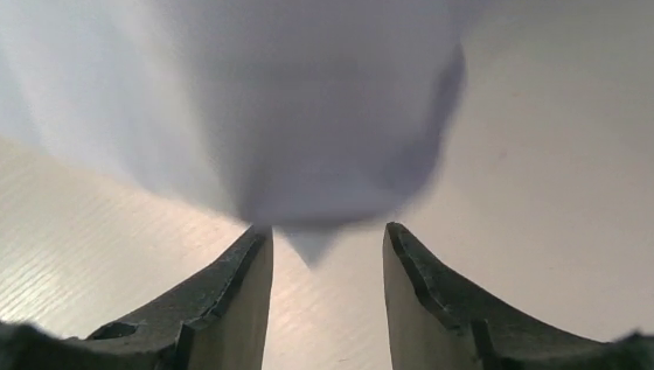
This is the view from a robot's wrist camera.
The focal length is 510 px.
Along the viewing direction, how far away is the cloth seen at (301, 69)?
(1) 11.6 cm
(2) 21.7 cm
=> (2) 21.7 cm
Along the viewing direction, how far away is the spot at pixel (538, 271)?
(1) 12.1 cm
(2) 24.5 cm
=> (2) 24.5 cm
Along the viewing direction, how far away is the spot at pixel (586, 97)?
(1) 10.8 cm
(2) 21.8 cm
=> (2) 21.8 cm
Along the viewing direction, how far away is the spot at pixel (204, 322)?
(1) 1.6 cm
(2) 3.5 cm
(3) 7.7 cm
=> (3) 7.7 cm
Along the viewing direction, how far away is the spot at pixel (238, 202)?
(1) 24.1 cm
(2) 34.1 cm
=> (1) 24.1 cm
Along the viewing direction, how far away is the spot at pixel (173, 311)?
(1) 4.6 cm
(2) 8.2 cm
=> (2) 8.2 cm
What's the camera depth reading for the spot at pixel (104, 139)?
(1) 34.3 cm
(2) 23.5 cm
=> (2) 23.5 cm
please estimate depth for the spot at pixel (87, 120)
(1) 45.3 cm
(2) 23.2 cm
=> (2) 23.2 cm
